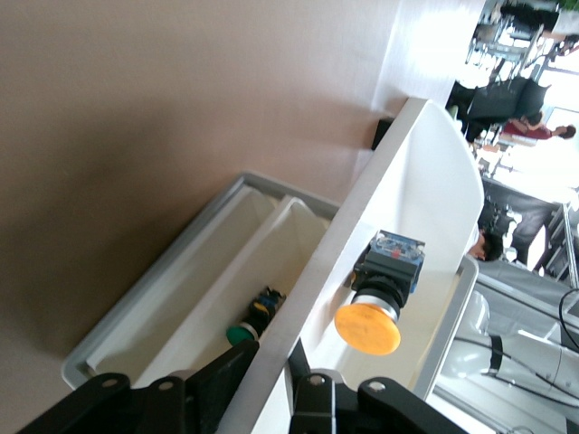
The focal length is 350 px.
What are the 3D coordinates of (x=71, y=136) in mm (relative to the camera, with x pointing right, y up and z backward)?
(-163, 63, -256)

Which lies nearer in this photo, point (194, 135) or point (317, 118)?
point (194, 135)

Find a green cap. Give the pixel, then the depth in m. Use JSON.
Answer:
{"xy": [254, 320], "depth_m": 0.391}

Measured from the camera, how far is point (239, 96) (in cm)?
38.6

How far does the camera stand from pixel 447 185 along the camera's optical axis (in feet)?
0.927

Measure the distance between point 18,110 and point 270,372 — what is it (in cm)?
23.0

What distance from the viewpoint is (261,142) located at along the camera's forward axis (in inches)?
17.91

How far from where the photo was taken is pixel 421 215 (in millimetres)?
309

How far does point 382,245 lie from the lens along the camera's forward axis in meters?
0.237

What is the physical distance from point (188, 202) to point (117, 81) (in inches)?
5.92

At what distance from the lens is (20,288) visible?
0.270m

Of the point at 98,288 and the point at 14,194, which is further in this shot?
the point at 98,288

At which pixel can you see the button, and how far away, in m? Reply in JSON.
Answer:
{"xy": [379, 289], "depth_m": 0.212}

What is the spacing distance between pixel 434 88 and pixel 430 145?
991mm

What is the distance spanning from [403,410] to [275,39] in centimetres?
39.9

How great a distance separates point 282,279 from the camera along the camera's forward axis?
0.437 meters

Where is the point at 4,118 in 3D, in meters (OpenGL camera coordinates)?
(-0.181, 0.064, -0.220)

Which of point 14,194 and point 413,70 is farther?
point 413,70

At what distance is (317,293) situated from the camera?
5.89 inches
